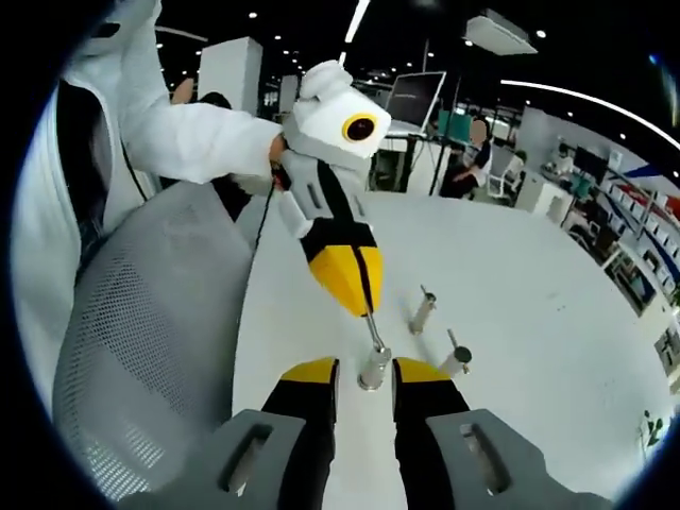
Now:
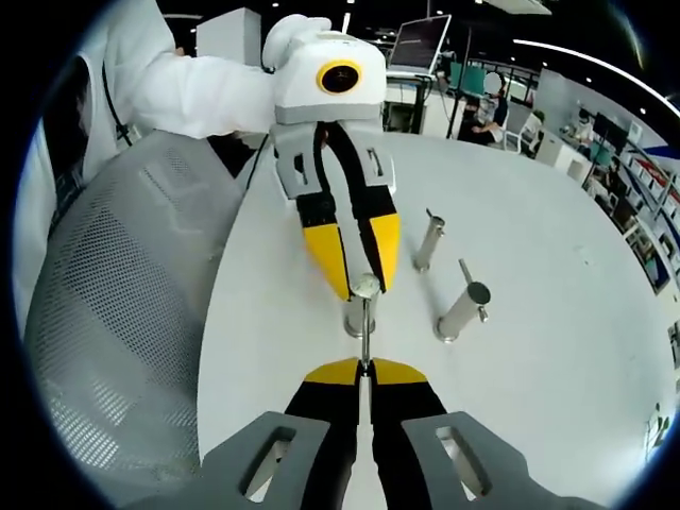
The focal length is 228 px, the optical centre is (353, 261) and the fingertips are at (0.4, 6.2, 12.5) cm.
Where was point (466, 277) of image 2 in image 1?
[453, 342]
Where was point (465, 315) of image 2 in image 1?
[452, 372]
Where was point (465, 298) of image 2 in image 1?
[452, 358]
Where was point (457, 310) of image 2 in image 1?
[446, 369]
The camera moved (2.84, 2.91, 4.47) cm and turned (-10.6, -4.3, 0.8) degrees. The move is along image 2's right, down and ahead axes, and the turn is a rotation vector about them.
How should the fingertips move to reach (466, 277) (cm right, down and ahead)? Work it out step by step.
Same point in image 1: (453, 342)
Lens distortion: too large to triangulate
Depth by eye ≈ 15.2 cm
Right of the camera ≈ 8.4 cm
Down from the camera ≈ 1.2 cm
From the fingertips = (right, down, depth) - fingertips = (8.4, 1.2, 15.2) - (0.4, 6.2, 12.5) = (8.0, -5.0, 2.7) cm
Between the fingers? no
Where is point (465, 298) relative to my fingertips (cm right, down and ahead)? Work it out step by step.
Same point in image 1: (452, 358)
Lens distortion: too large to triangulate
Depth by eye ≈ 14.1 cm
Right of the camera ≈ 7.7 cm
Down from the camera ≈ 2.5 cm
From the fingertips = (right, down, depth) - fingertips = (7.7, 2.5, 14.1) - (0.4, 6.2, 12.5) = (7.3, -3.7, 1.6) cm
Between the fingers? no
